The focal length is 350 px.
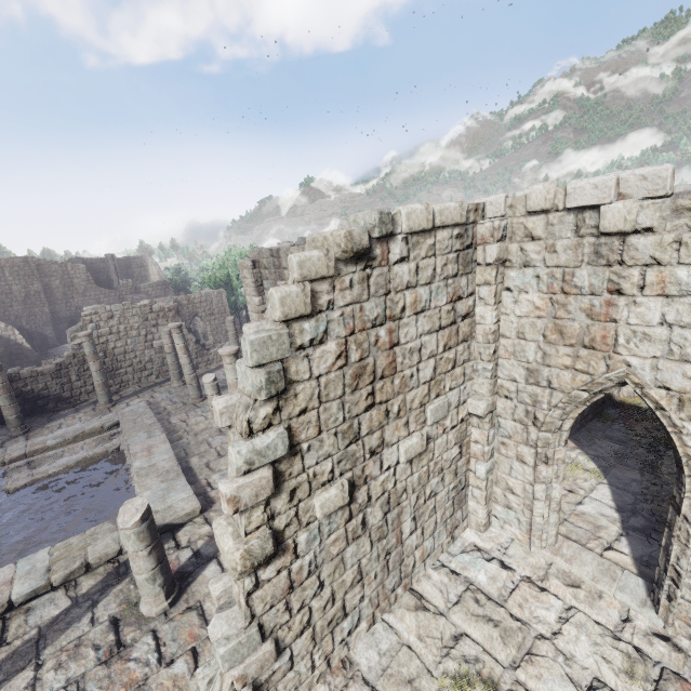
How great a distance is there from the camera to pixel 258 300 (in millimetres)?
13927

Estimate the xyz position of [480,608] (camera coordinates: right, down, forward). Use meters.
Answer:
(2.40, 4.68, 6.18)

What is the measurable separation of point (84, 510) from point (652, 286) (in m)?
14.5

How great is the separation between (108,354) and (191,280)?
6036 cm

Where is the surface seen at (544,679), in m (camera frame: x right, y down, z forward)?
(2.94, 4.95, 5.14)

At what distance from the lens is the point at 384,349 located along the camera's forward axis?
17.2ft

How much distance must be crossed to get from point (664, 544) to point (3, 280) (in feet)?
184

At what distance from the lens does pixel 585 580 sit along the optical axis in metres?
6.37

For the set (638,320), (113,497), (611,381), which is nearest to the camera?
(638,320)

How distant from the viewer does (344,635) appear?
5.68 meters

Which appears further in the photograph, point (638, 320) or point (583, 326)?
point (583, 326)

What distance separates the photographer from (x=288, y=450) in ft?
14.5

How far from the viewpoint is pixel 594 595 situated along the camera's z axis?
6.15 m

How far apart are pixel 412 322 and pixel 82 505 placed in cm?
1185

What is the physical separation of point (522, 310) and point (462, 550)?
5.14 metres

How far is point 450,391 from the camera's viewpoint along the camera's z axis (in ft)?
21.2

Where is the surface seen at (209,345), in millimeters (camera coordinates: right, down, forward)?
(-13778, -7, 34908)

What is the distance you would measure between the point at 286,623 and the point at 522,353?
5671 millimetres

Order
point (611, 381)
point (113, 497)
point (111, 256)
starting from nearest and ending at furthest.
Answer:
point (611, 381) < point (113, 497) < point (111, 256)

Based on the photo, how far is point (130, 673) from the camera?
5.85 m

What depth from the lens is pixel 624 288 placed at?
4859mm

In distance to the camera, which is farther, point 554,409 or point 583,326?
point 554,409
